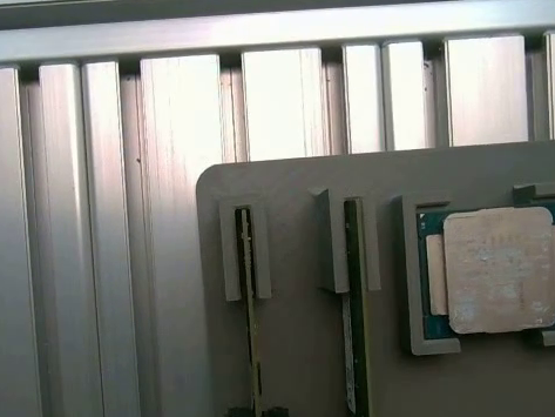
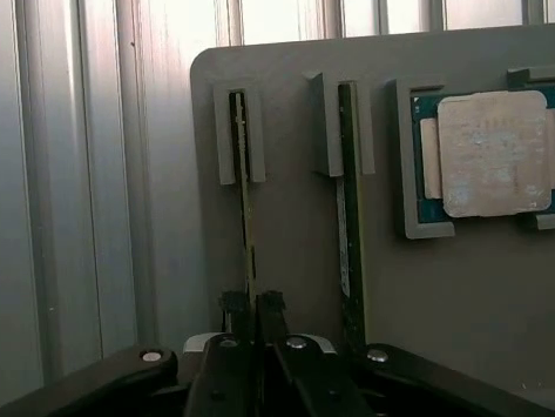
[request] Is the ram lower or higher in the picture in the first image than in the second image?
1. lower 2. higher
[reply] 1
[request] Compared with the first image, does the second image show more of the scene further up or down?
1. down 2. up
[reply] 1
